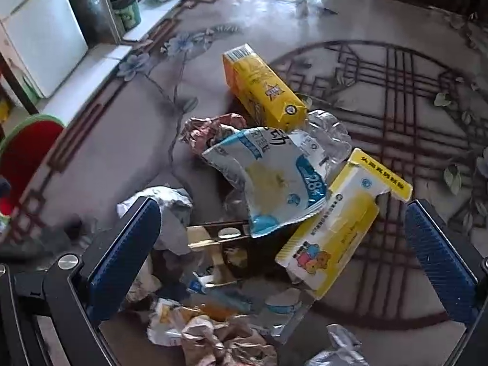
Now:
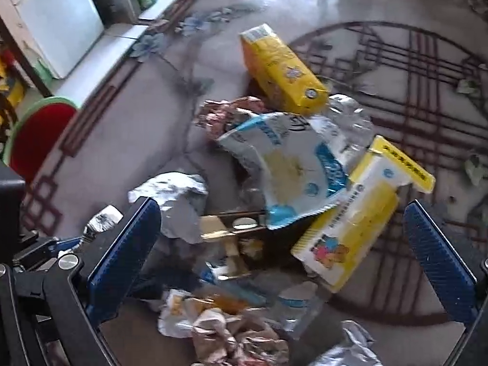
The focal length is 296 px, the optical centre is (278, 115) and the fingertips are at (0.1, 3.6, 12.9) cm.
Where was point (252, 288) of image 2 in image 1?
[238, 296]
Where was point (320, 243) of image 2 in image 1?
[302, 250]
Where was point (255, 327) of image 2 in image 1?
[242, 333]
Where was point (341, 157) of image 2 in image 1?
[321, 169]
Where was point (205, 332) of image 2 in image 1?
[194, 338]
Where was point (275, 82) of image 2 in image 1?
[256, 99]
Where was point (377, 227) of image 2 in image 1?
[357, 234]
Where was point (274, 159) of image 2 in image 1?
[256, 172]
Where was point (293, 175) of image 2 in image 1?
[274, 186]
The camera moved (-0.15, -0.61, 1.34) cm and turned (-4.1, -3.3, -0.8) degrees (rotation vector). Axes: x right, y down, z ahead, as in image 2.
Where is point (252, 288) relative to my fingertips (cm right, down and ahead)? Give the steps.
Match in image 1: (238, 296)
Lens distortion: too large to triangulate
Depth: about 21.1 cm
Right of the camera: about -2.2 cm
Down from the camera: about 14.2 cm
From the fingertips = (right, down, depth) - fingertips = (-2.2, 14.2, 21.1) - (0.1, 3.6, 12.9) = (-2.3, 10.6, 8.2) cm
Between the fingers? no
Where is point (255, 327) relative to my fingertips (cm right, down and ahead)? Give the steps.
Match in image 1: (242, 333)
Lens distortion: too large to triangulate
Depth: about 18.8 cm
Right of the camera: about -1.9 cm
Down from the camera: about 16.6 cm
From the fingertips = (right, down, depth) - fingertips = (-1.9, 16.6, 18.8) - (0.1, 3.6, 12.9) = (-2.0, 13.0, 5.9) cm
Between the fingers? no
